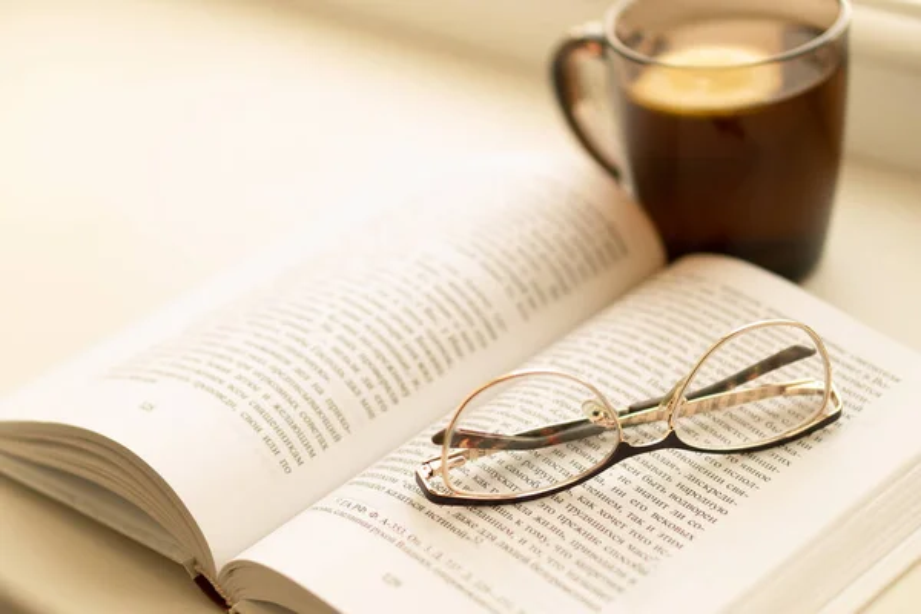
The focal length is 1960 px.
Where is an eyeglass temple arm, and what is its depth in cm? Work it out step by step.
Location: (637, 410)
Edge pixels: (432, 441), (812, 352)
Apparent size = sqrt((812 - 432)^2 + (441 - 352)^2) = 390 px
Actual size: about 12.1 cm
Distance from the camera = focal length * actual size / apparent size = 1960 * 12.1 / 390 = 60.8 cm
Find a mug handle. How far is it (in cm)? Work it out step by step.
Location: (574, 89)
Edge pixels: (573, 29), (614, 178)
Apparent size = sqrt((614 - 573)^2 + (178 - 29)^2) = 155 px
Actual size: about 5.9 cm
Distance from the camera = focal length * actual size / apparent size = 1960 * 5.9 / 155 = 74.6 cm
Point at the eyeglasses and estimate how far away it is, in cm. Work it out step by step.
Location: (604, 433)
Edge pixels: (416, 470), (831, 369)
Apparent size = sqrt((831 - 416)^2 + (470 - 369)^2) = 427 px
Actual size: about 13.4 cm
Distance from the camera = focal length * actual size / apparent size = 1960 * 13.4 / 427 = 61.5 cm
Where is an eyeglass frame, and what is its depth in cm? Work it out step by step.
Location: (622, 418)
Edge pixels: (416, 476), (831, 372)
Apparent size = sqrt((831 - 416)^2 + (476 - 372)^2) = 428 px
Actual size: about 13.3 cm
Distance from the camera = focal length * actual size / apparent size = 1960 * 13.3 / 428 = 60.9 cm
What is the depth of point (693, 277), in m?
0.684
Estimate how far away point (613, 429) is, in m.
0.606
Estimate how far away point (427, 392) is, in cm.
65.2
